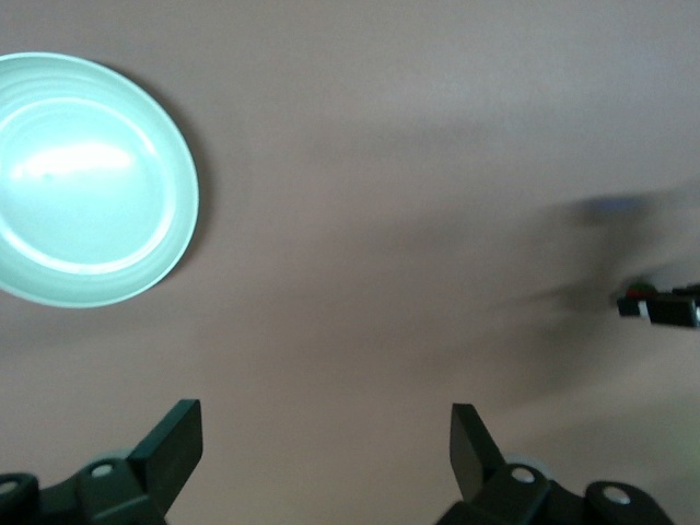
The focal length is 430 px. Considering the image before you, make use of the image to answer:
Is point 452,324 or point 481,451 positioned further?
point 452,324

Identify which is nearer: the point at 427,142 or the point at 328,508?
the point at 427,142

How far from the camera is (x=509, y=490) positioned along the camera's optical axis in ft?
0.326

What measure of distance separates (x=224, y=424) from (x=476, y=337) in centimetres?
29.3

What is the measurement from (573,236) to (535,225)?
0.173ft

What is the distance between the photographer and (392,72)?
38.5 cm

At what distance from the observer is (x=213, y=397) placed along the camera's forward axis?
43.7cm

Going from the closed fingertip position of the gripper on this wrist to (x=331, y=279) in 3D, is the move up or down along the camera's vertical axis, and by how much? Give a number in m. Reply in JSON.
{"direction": "up", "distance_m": 0.050}

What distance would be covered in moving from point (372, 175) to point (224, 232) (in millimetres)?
149

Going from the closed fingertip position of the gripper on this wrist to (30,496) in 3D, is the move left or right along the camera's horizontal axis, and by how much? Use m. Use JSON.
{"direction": "left", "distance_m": 0.065}

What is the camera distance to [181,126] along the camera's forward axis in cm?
36.1

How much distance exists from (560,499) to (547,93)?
1.373 feet

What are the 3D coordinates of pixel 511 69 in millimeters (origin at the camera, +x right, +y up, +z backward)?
(153, 191, -407)

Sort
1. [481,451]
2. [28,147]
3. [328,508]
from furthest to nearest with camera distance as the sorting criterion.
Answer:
[328,508]
[28,147]
[481,451]

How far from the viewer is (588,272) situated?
0.493 metres

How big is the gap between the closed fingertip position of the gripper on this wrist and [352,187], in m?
0.280

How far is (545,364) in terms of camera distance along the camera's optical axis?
516mm

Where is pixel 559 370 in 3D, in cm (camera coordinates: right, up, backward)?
(25.6, -12.8, -52.3)

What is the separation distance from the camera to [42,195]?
1.150ft

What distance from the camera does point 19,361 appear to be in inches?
15.27

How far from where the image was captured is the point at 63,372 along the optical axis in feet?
1.310

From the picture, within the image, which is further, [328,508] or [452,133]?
[328,508]

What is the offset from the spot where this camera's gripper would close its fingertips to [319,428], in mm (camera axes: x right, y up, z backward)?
(-27, -118, -310)

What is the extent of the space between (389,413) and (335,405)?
0.219 feet

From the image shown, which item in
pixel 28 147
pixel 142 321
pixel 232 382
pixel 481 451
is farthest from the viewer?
pixel 232 382

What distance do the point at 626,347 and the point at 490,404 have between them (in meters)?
0.193

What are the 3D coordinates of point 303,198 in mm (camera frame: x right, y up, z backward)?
(-47, 65, -400)
